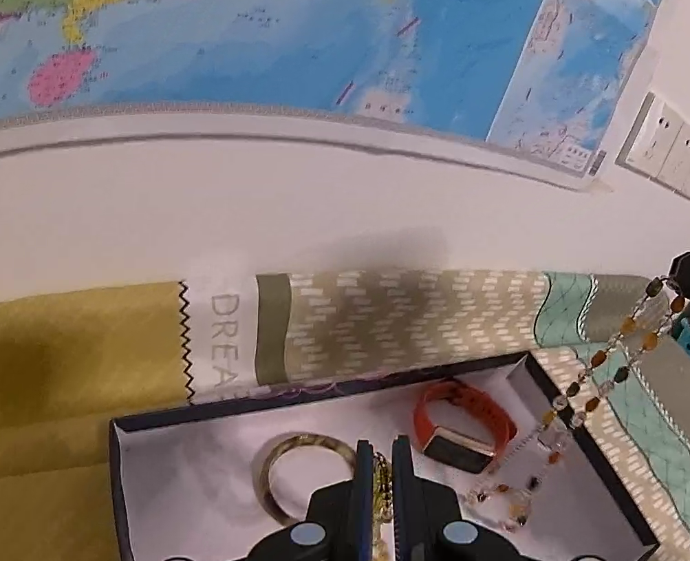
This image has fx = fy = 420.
Measured from the camera, is the spot at x=609, y=109 farther than the spot at x=97, y=498?
A: Yes
B: No
Answer: A
Tell me the distance from the viewpoint to the spot at x=385, y=299.
A: 319 millimeters
B: 515 millimeters
Answer: A
Depth reading at the spot at x=662, y=438?
A: 303 millimeters
B: 1037 millimeters
C: 1917 millimeters
D: 561 millimeters
Answer: A
I need to know which is nearer the camera, the spot at x=651, y=427 or the spot at x=267, y=472.
A: the spot at x=267, y=472
B: the spot at x=651, y=427
Answer: A
How far do you reckon the spot at x=662, y=438 is from the spot at x=385, y=299?
A: 306 millimeters
B: 612 millimeters
C: 153 millimeters
D: 77 millimeters
Answer: A
depth from camera for the spot at x=461, y=310
A: 251 millimeters
B: 359 millimeters
Answer: B
Say how far the spot at x=651, y=427 is from the spot at x=461, y=310.
A: 73 millimeters
B: 41 millimeters
C: 229 millimeters
D: 129 millimeters
Answer: C
